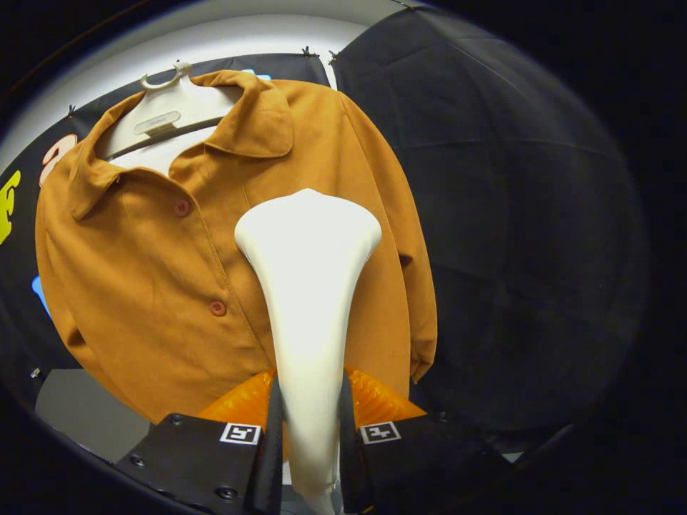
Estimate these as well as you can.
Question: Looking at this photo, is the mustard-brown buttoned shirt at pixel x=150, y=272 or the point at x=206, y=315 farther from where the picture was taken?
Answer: point at x=206, y=315

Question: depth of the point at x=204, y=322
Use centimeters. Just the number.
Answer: 18.3

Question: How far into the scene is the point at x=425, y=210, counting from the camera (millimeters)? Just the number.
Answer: 694

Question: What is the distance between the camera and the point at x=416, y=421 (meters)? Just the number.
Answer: 0.064

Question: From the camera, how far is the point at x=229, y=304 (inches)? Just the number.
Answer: 7.4

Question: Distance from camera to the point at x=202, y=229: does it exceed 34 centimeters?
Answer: no

